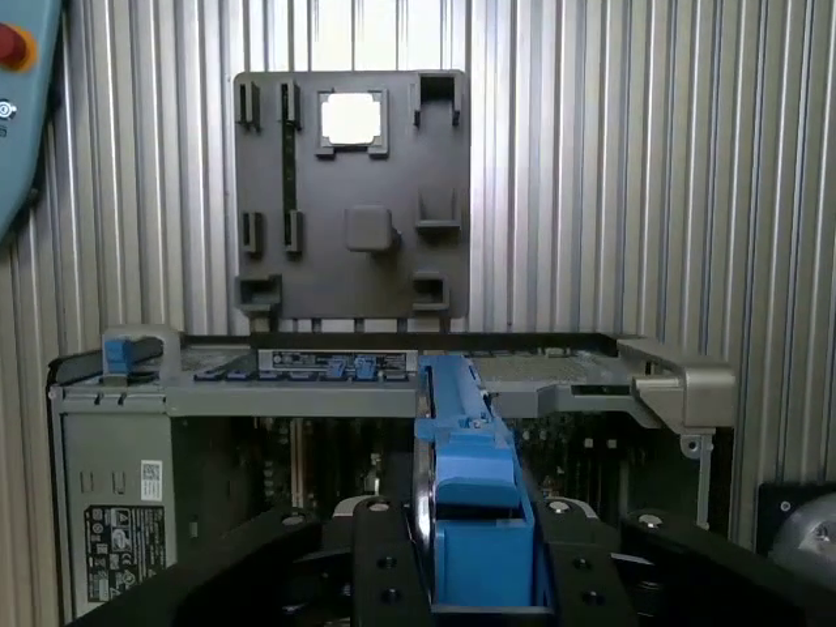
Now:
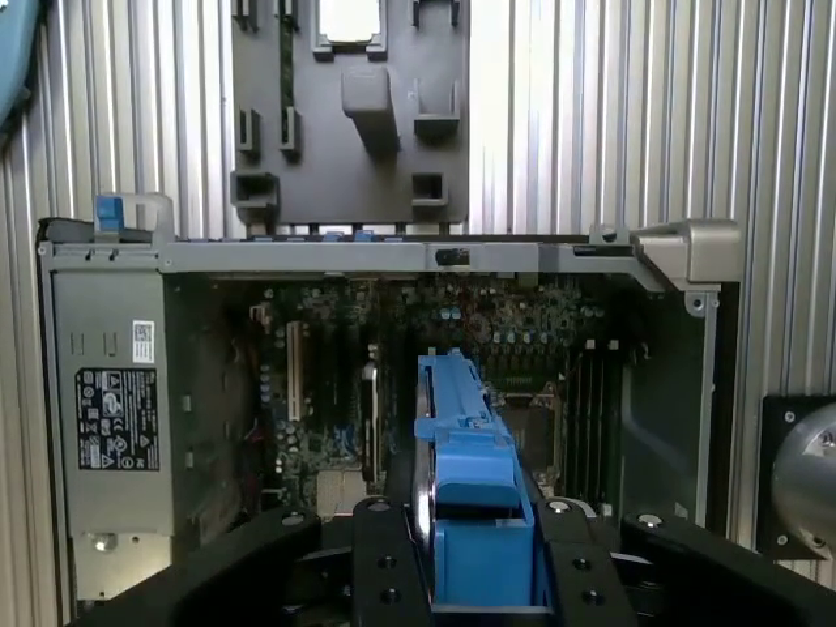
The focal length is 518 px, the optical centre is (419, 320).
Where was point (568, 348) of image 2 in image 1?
[567, 444]
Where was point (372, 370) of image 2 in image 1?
[375, 479]
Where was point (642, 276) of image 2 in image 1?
[638, 414]
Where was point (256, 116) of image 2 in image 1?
[259, 218]
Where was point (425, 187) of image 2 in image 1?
[425, 288]
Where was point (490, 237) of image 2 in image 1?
[490, 336]
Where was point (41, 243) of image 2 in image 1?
[51, 387]
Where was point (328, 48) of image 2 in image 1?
[330, 150]
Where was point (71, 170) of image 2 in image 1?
[76, 265]
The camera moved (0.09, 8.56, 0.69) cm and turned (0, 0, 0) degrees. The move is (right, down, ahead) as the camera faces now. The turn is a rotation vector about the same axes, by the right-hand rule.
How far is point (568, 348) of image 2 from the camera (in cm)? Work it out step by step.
Match in image 1: (567, 444)
Lens distortion: small
With the camera's turn undone = (567, 444) rotated by (0, 0, 0) degrees = (567, 444)
Shift in y = 444 − 348 = 96 px
Pixels from centre = 444 − 320 = 124 px
Depth = (focal length × move down − pixels from centre × move ahead) / shift = (518 × 8.56 − 124 × 0.69) / 96 = (4434.08 − 85.56) / 96 = 4348.52 / 96 = 45.3 cm
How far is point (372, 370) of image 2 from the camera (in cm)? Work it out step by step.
Match in image 1: (375, 479)
Lens distortion: small
With the camera's turn undone = (375, 479) rotated by (0, 0, 0) degrees = (375, 479)
Shift in y = 479 − 370 = 109 px
Pixels from centre = 479 − 320 = 159 px
Depth = (focal length × move down − pixels from centre × move ahead) / shift = (518 × 8.56 − 159 × 0.69) / 109 = (4434.08 − 109.71) / 109 = 4324.37 / 109 = 39.7 cm
